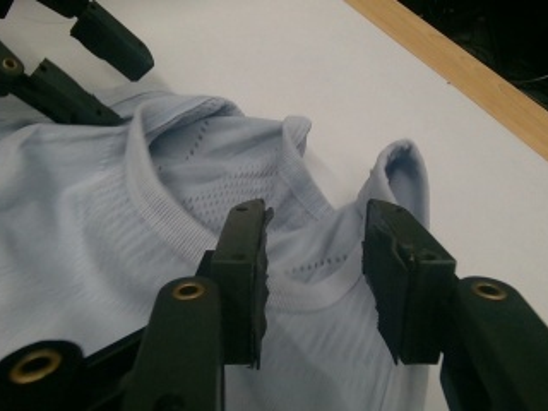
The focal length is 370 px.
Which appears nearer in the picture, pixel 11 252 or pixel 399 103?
pixel 11 252

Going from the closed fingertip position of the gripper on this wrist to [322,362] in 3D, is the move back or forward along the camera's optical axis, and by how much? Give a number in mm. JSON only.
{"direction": "forward", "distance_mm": 24}

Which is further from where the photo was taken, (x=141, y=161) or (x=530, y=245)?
(x=530, y=245)

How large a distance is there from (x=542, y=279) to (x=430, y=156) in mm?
98

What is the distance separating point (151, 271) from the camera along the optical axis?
0.15 meters

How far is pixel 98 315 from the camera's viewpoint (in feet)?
0.45

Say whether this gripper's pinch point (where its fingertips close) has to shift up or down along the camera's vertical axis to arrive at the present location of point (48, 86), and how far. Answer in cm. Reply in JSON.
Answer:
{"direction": "up", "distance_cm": 5.8}

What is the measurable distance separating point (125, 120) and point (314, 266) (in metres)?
0.12

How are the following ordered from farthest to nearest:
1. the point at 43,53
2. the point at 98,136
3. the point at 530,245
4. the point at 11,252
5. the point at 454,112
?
1. the point at 454,112
2. the point at 43,53
3. the point at 530,245
4. the point at 98,136
5. the point at 11,252

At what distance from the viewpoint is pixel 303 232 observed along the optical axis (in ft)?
0.58

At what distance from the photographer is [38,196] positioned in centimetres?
16.7

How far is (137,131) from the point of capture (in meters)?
0.17

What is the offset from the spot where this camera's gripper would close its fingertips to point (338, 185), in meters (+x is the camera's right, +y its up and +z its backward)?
(0.027, 0.018, -0.109)

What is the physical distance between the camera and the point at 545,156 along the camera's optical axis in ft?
0.97

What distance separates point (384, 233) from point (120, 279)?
0.11 metres

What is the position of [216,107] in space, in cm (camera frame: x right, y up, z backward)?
(-3.0, 5.2, -19.7)

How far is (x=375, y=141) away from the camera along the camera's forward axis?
248 millimetres

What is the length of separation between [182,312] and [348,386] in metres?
0.09

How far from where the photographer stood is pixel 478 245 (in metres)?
0.21

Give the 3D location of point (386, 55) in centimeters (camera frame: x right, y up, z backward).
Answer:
(9.4, 12.6, -30.9)

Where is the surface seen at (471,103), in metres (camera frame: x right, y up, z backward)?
(0.156, 0.081, -0.289)

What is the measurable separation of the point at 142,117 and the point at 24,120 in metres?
0.07

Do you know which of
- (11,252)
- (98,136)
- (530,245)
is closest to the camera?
(11,252)

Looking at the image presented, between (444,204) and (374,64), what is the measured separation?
0.14 metres

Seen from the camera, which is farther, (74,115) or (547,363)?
(74,115)

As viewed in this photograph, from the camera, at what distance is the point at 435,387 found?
0.16 meters

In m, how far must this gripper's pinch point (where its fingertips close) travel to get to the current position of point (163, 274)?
0.07
